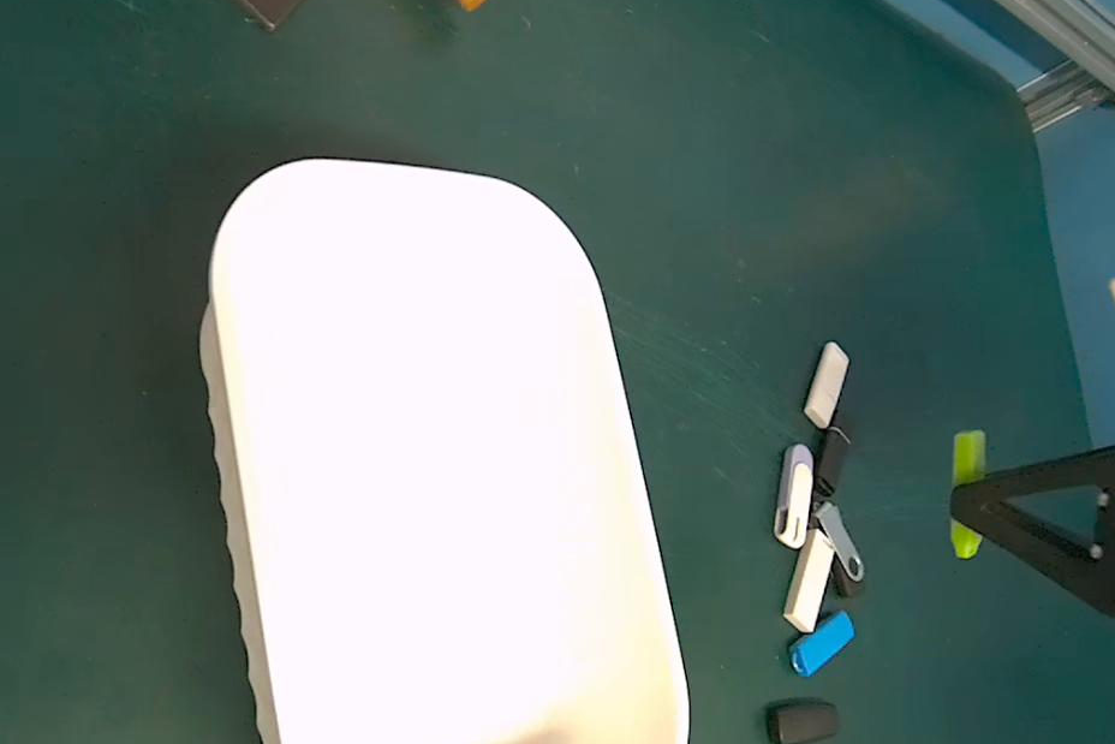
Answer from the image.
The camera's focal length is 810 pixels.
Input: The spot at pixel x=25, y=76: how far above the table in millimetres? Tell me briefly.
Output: It's 0 millimetres up.
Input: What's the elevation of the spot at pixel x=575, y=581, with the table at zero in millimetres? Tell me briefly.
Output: It's 22 millimetres up.
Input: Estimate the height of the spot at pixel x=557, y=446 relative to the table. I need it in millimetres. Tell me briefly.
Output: Its height is 28 millimetres.
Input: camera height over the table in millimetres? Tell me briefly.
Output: The camera is at 300 millimetres.
